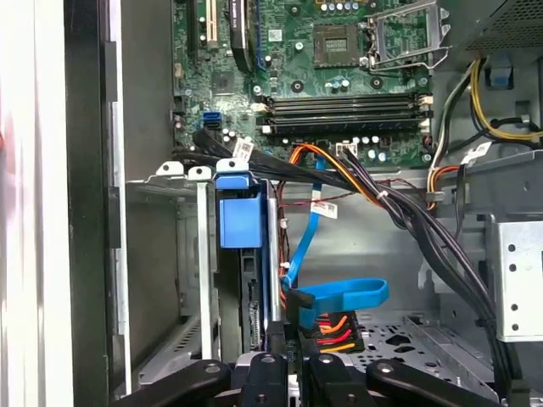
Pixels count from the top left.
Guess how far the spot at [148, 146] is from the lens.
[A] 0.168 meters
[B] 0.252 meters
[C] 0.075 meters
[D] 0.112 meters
[B]
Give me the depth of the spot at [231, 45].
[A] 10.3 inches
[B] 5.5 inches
[A]
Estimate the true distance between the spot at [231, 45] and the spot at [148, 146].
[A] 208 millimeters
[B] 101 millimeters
[B]
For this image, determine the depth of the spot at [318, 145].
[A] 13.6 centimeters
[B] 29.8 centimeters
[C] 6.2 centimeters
[B]
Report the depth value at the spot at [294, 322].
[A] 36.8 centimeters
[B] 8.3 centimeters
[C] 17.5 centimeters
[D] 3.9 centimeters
[C]
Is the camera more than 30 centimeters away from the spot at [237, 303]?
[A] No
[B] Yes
[A]
